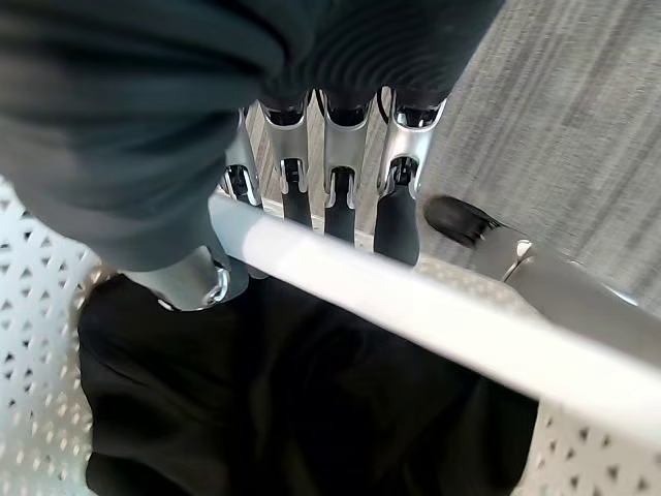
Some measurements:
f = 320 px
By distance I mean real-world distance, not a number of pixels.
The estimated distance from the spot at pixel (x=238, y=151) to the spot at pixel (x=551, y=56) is 643 millimeters.
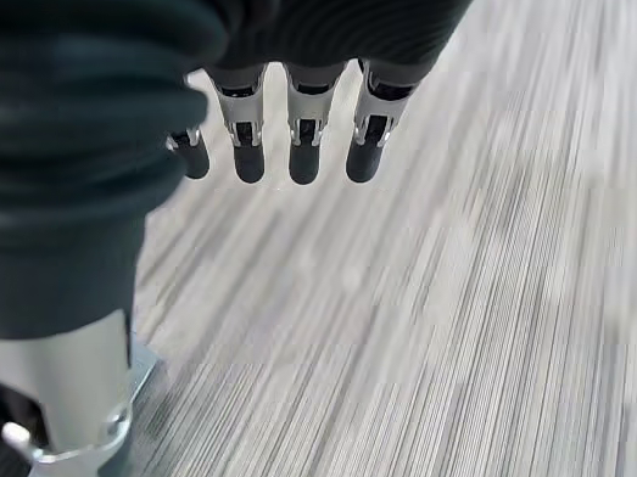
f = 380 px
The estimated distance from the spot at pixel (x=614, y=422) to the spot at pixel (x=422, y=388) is 308 millimeters.
